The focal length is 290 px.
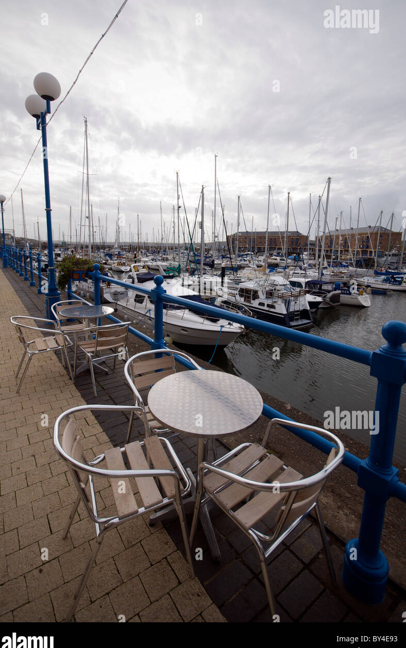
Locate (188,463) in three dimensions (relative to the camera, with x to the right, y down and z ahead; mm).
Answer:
(-126, 1156, 2506)

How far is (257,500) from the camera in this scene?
1.67 metres

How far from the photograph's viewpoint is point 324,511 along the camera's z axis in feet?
6.83

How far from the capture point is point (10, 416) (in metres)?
3.16

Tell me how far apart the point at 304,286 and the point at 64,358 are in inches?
1073

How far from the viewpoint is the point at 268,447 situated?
8.91 ft

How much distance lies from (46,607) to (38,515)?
0.61 m

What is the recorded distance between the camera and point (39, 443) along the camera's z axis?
9.09 feet

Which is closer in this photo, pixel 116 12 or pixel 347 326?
pixel 116 12

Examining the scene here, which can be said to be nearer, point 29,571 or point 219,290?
point 29,571

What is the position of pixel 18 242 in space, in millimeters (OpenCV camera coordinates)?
(-45567, -20293, 71099)

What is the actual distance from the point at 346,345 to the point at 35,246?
3605 inches

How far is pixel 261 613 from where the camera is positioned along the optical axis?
60.9 inches

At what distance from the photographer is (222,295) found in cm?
1915

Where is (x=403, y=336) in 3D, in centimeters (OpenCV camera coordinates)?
(90, 5, 134)

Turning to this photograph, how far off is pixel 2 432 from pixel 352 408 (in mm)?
10603

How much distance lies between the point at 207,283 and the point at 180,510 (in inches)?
672

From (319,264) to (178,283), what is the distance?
68.6ft

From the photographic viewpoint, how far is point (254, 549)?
1.88m

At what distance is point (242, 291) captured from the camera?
21557 mm
